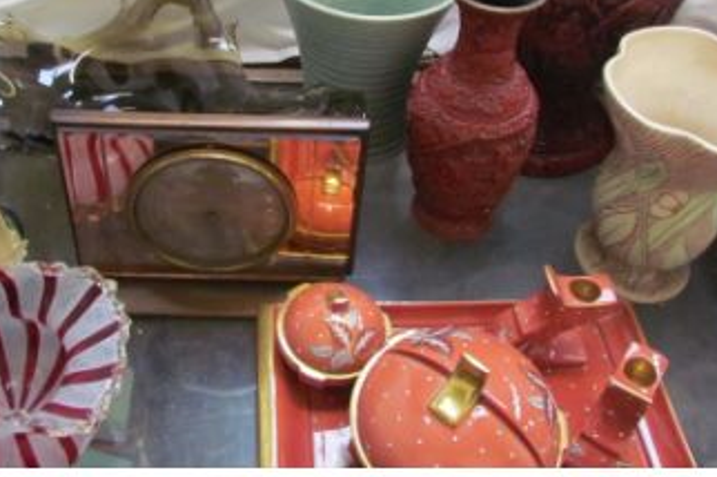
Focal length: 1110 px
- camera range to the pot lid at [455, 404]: 0.607 m
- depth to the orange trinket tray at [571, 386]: 0.730 m
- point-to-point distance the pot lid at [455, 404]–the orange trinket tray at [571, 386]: 0.159 m
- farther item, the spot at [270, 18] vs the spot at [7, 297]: the spot at [270, 18]
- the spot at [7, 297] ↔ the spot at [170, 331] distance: 0.137 m
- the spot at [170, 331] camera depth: 0.782 m
